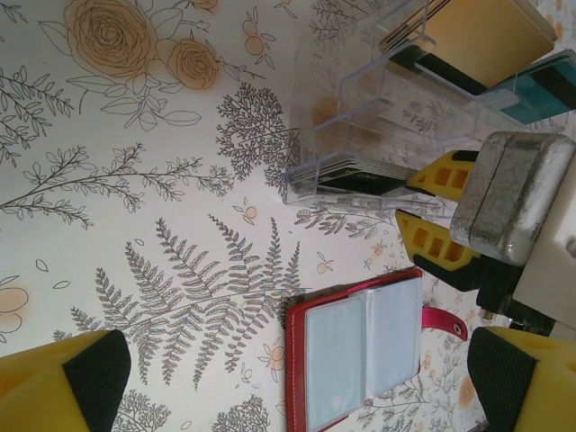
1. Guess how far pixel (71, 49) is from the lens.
Approximately 15.8 centimeters.
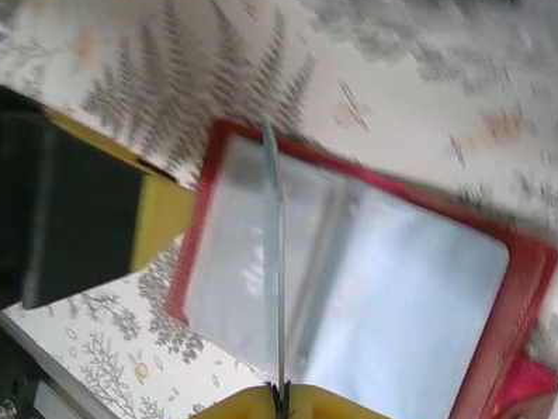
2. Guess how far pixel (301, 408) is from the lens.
Approximately 8.1 centimeters.
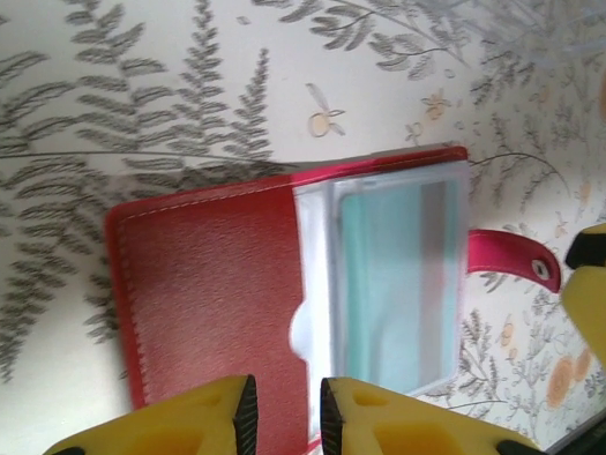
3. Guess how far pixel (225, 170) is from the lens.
Approximately 13.1 centimeters.
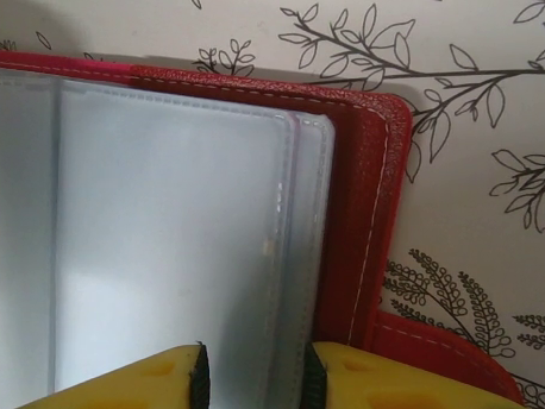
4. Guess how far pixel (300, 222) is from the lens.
Approximately 8.8 centimeters.
